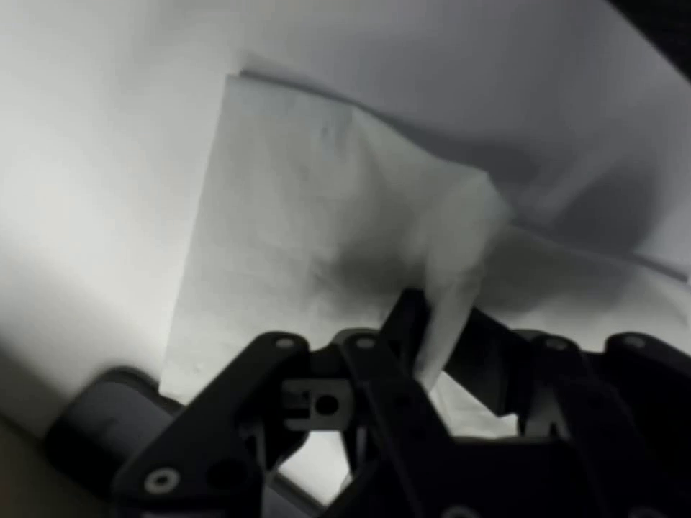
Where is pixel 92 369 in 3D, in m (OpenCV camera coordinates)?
(-0.086, 0.038, 0.176)

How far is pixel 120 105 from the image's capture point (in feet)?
0.47

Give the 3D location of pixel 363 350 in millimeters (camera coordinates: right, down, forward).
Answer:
(4, 21, 124)

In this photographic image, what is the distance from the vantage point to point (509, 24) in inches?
5.41

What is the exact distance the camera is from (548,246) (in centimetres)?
15.8

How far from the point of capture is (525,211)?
0.515ft

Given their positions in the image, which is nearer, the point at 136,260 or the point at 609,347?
the point at 609,347

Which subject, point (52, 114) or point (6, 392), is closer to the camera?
point (52, 114)

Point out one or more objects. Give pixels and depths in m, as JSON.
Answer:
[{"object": "white napkin", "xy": [286, 216], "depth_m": 0.157}]

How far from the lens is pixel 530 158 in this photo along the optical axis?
0.15 metres

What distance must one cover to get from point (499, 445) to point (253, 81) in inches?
4.22

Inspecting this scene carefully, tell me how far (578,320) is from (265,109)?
0.11m

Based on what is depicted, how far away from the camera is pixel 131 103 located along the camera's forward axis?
0.14 m

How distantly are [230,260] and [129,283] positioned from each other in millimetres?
33

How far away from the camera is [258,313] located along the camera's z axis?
169mm

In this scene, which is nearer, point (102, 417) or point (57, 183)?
point (57, 183)

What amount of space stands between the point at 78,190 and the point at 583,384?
14.1 cm

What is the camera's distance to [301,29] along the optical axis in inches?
5.40
